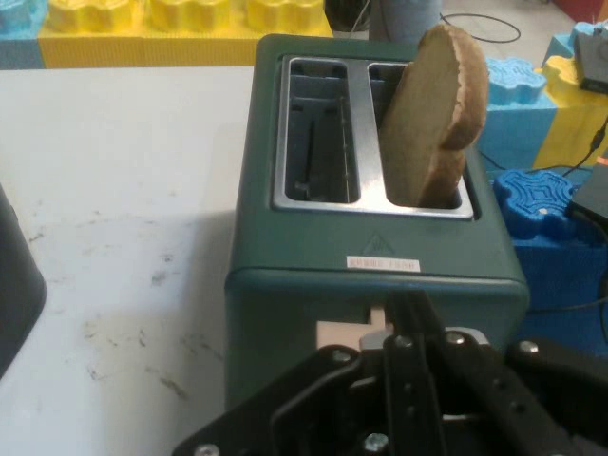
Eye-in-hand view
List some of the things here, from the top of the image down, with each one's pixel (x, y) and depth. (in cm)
1. blue plastic block: [21, 21], 82.1 cm
2. yellow plastic block: [160, 32], 85.8 cm
3. blue plastic block: [560, 45], 127.6 cm
4. bread slice: [437, 108], 27.2 cm
5. yellow plastic block: [579, 113], 110.0 cm
6. blue plastic block: [520, 115], 108.4 cm
7. green toaster: [318, 236], 24.1 cm
8. blue plastic block: [563, 259], 84.5 cm
9. black plastic object: [23, 292], 36.0 cm

